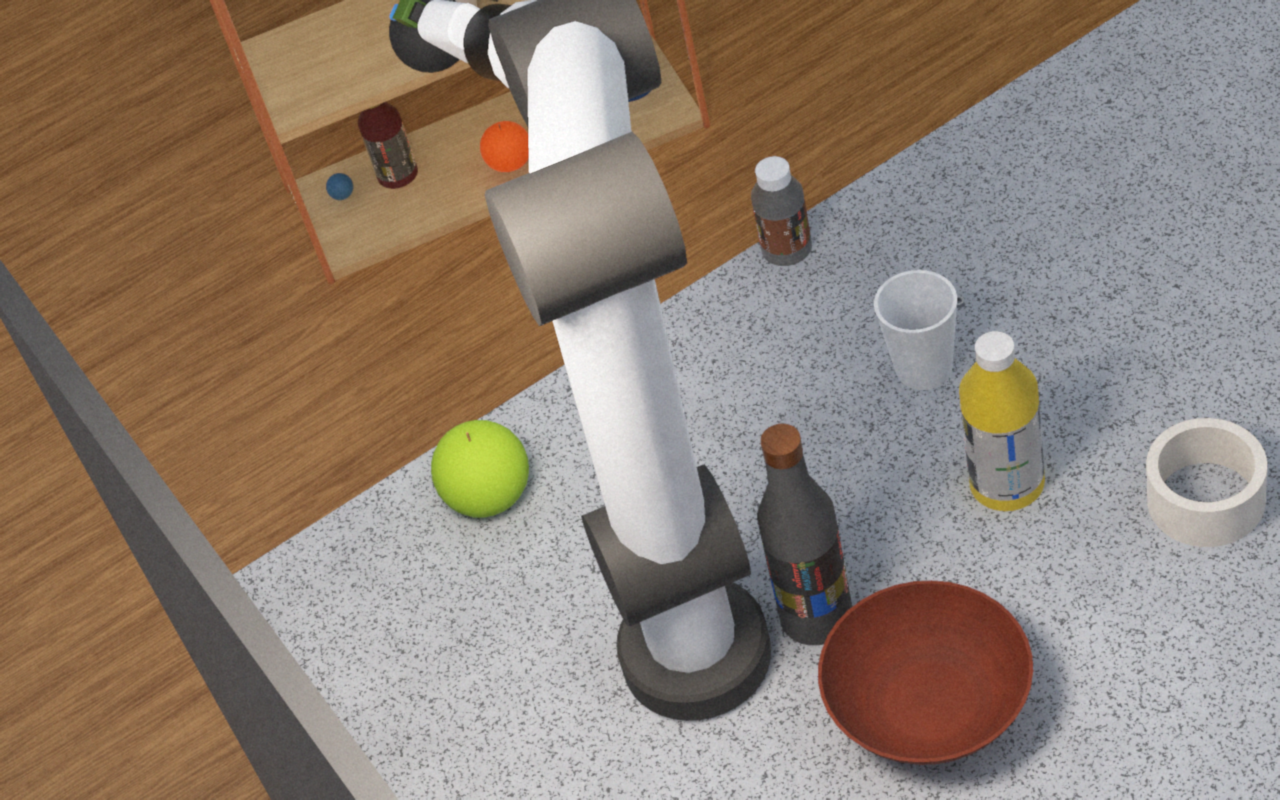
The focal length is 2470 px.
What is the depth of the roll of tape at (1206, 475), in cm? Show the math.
True size ≈ 10.5 cm
Endpoints: (1206, 418), (1206, 546)
Size in pixels = 546 - 418 = 128 px
Depth = focal length * true size / size in pixels = 2470 * 10.5 / 128 = 202.6 cm
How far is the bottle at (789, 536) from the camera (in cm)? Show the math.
True size ≈ 5.9 cm
Endpoints: (762, 542), (837, 526)
Size in pixels = sqrt((837 - 762)^2 + (542 - 526)^2) = 77 px
Depth = focal length * true size / size in pixels = 2470 * 5.9 / 77 = 189.3 cm
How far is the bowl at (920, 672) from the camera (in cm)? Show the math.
True size ≈ 16.4 cm
Endpoints: (818, 672), (1032, 672)
Size in pixels = 1032 - 818 = 214 px
Depth = focal length * true size / size in pixels = 2470 * 16.4 / 214 = 189.3 cm
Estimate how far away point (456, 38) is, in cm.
192.0
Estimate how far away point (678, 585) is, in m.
1.838
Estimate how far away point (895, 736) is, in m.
1.910
